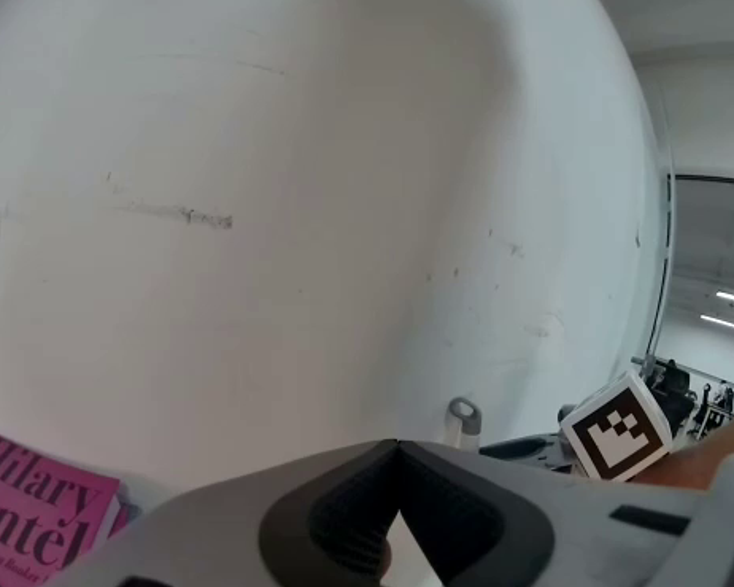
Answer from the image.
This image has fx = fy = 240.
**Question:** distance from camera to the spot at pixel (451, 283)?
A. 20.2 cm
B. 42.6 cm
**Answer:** A.

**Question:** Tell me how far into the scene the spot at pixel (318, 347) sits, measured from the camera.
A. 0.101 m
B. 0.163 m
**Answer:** B.

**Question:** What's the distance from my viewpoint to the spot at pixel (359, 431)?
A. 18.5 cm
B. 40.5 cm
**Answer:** A.

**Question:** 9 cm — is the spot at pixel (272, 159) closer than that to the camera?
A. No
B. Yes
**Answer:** A.

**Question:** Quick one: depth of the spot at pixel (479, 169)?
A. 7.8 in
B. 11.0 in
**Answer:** A.

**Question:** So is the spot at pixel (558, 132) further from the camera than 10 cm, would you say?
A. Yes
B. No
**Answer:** A.

